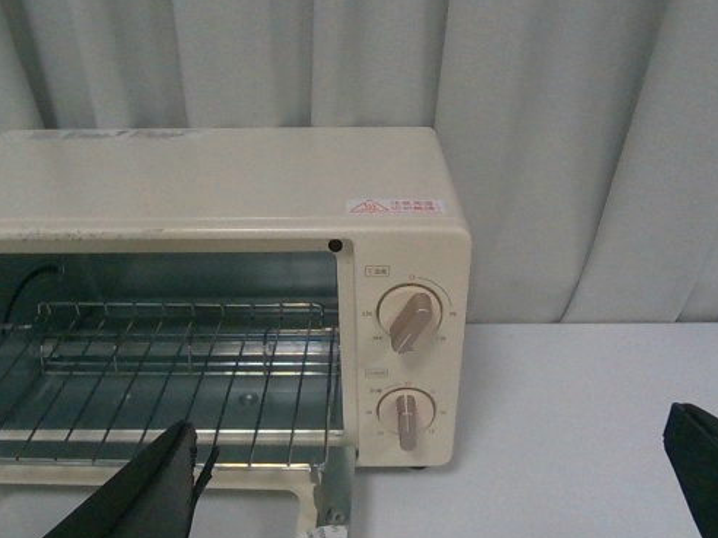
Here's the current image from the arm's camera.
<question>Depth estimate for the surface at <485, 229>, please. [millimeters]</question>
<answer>roughly 520 millimeters</answer>
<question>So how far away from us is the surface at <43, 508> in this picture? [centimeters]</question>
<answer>roughly 37.4 centimeters</answer>
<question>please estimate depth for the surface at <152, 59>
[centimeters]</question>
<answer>roughly 45.7 centimeters</answer>
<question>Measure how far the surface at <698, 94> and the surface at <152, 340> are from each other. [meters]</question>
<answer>roughly 0.463 meters</answer>
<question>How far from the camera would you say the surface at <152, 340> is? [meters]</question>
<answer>roughly 0.475 meters</answer>
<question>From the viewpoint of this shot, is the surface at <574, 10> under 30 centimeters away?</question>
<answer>no</answer>
